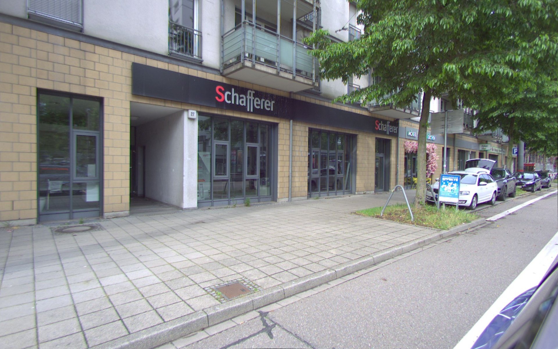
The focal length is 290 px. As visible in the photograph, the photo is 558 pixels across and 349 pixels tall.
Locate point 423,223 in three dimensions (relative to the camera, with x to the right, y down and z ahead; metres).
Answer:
(3.89, 1.33, 7.59)

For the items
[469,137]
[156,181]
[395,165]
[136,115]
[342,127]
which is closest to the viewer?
[136,115]

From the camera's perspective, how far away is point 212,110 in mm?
9214

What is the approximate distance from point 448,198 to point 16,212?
11.8 meters

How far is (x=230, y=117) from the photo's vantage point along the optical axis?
10098 mm

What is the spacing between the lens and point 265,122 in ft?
36.4

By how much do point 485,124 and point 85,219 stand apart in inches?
1005

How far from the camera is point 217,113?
9375 mm

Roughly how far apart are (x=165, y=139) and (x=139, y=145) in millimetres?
3261

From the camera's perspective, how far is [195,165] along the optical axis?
10543mm

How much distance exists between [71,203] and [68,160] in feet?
3.40

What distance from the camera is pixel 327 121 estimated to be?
501 inches

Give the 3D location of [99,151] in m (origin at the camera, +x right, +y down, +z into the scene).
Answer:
(-4.60, -0.50, 7.55)

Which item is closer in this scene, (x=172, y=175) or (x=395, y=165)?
(x=172, y=175)

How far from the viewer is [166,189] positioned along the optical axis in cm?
983

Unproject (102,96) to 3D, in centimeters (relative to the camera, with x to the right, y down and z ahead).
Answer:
(-433, -181, 722)

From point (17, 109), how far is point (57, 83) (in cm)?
95

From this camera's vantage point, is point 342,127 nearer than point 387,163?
Yes

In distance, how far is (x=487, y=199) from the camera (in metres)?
12.2

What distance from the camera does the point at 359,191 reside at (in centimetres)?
1462

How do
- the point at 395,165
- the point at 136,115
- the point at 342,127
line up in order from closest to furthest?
the point at 136,115 → the point at 342,127 → the point at 395,165

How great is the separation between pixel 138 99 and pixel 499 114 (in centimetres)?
2411

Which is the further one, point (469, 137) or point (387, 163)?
point (469, 137)
